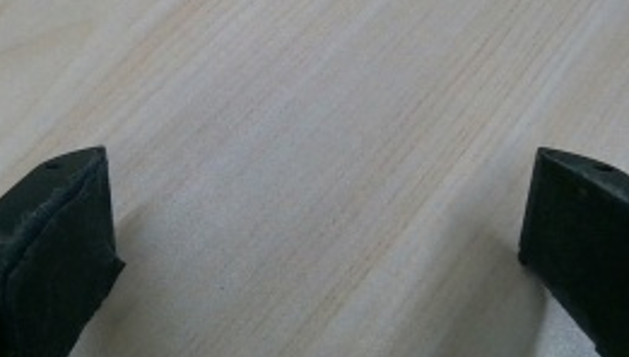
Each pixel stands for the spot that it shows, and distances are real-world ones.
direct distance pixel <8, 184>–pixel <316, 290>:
2.7 inches
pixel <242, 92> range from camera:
4.8 inches
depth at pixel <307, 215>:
4.3 inches
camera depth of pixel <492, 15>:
5.3 inches
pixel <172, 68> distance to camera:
4.8 inches
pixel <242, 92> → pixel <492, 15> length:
2.7 inches
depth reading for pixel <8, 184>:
4.2 inches
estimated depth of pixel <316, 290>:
4.1 inches
